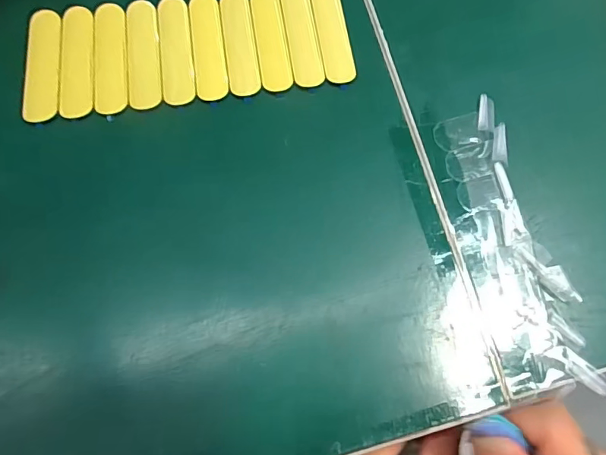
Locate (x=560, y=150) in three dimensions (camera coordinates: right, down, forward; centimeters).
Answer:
(12.2, -3.6, 21.7)

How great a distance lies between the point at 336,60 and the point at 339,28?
0.020 m

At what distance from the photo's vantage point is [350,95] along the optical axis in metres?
0.226

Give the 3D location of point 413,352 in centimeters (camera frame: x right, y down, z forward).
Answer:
(4.4, 5.0, 19.0)

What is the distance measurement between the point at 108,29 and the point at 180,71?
45mm

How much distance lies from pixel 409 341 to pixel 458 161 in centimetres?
8.4

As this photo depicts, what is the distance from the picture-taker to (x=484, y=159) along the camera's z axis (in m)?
0.213

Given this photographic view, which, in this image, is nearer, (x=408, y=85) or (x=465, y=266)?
(x=465, y=266)

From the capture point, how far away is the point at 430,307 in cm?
19.6

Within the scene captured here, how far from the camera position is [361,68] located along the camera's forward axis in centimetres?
22.9

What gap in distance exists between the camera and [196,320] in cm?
19.9

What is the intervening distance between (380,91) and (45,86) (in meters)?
0.158

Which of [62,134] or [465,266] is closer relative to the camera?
[465,266]

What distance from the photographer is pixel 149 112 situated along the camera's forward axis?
22.7 cm

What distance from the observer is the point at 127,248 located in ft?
0.685

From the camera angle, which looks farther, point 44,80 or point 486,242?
point 44,80

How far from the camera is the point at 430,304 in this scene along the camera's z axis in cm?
19.6

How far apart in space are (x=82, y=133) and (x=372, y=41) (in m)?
0.145

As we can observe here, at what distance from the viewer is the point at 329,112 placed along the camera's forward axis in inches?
8.84

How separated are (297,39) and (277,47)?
11 millimetres

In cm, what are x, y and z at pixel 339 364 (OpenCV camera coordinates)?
(1.5, 5.4, 19.1)
